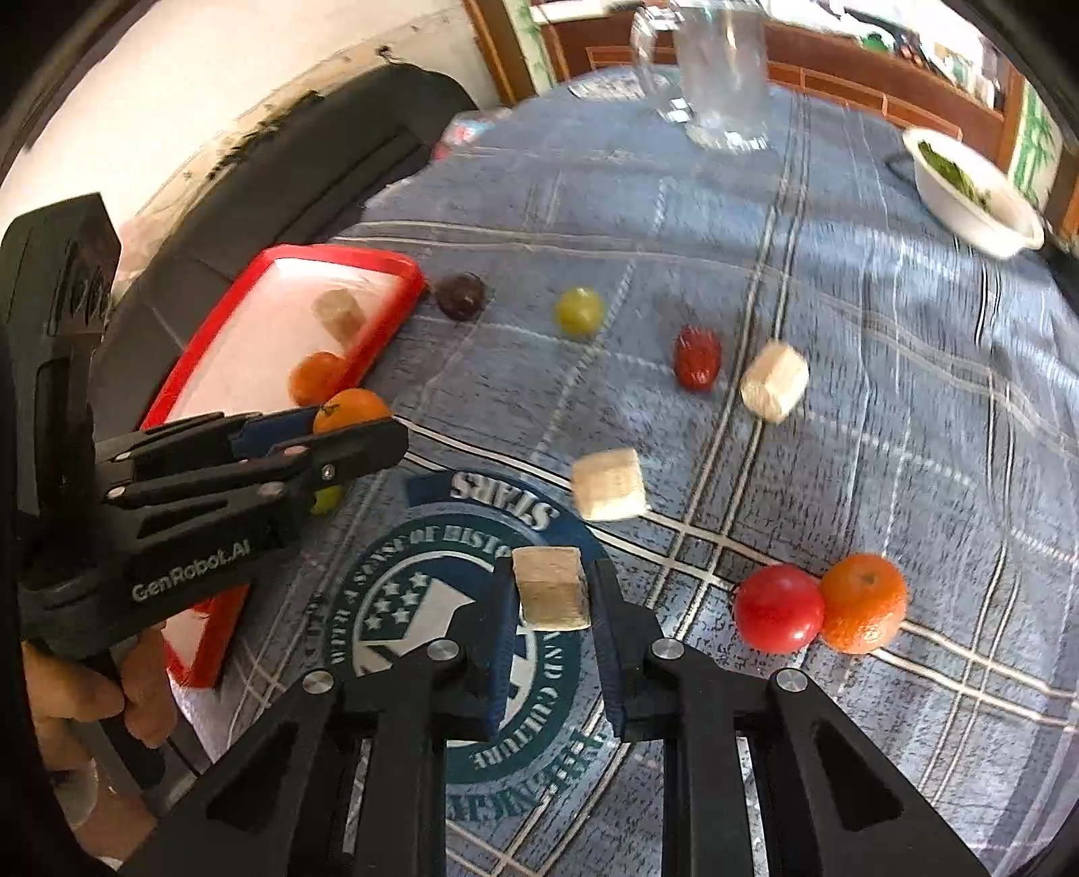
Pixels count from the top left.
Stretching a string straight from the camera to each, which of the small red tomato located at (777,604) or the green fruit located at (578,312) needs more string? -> the green fruit
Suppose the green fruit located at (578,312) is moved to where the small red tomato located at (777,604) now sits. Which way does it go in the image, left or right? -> right
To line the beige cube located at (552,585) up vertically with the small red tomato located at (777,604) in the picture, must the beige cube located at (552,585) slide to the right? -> yes
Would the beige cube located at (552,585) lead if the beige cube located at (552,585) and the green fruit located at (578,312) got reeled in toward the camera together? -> yes
